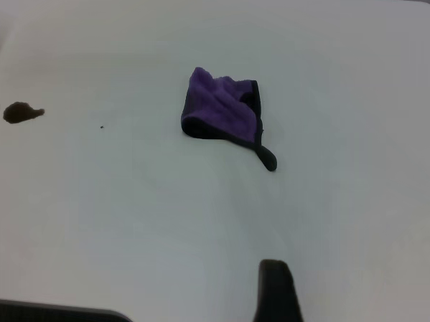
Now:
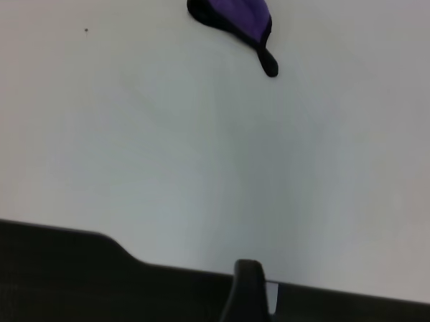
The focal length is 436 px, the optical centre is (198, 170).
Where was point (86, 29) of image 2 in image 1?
[102, 127]
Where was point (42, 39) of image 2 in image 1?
[63, 136]
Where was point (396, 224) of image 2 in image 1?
[415, 290]
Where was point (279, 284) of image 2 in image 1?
out of view
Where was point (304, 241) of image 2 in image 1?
[324, 311]
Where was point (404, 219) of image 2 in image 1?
[423, 284]
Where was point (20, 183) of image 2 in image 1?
[36, 266]
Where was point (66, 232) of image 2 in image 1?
[79, 312]
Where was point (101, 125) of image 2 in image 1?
[115, 207]
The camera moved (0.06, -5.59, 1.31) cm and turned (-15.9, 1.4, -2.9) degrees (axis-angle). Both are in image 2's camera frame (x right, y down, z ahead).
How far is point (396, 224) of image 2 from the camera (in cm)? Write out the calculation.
Same point in image 1: (415, 290)
Lens distortion: small
Corrected for the turn = (415, 290) rotated by (15.9, -1.4, 2.9) degrees = (391, 175)
Parallax in y = 175 - 224 = -49 px
Pixels from centre = 175 - 170 = 5 px
Depth = (focal length × move down - pixels from centre × move ahead) / parallax = (436 × (-5.59) - 5 × 1.31) / (-49) = (-2437.24 - 6.55) / (-49) = -2443.79 / (-49) = 49.9 cm
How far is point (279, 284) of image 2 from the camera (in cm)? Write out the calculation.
Same point in image 1: out of view, so can't triangulate
Depth by eye ≈ 46.6 cm
